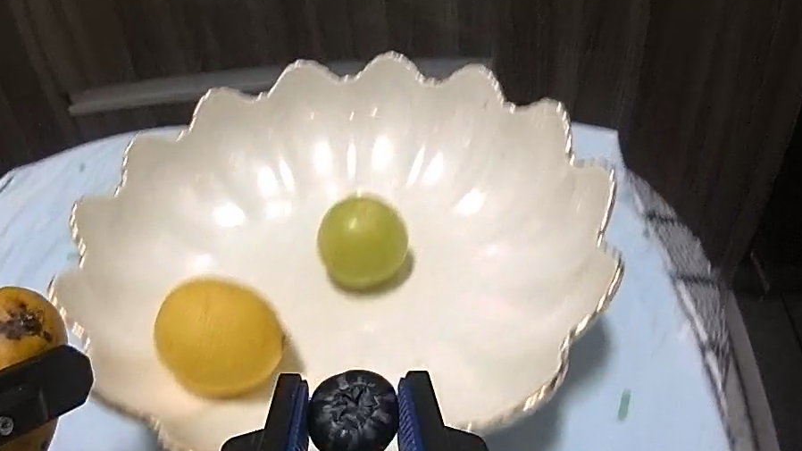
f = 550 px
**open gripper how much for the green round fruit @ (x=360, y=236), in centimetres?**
I'd put it at 4.6 cm.

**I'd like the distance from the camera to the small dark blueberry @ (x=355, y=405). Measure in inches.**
4.5 in, roughly.

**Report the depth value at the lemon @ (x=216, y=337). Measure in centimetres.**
The camera is 22.9 cm from the lemon @ (x=216, y=337).

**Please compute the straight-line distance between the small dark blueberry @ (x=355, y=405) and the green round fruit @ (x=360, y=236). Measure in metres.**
Close to 0.168 m.

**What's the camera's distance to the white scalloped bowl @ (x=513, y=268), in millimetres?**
283 mm, roughly.

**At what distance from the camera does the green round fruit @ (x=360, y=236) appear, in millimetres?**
Somewhere near 276 mm.

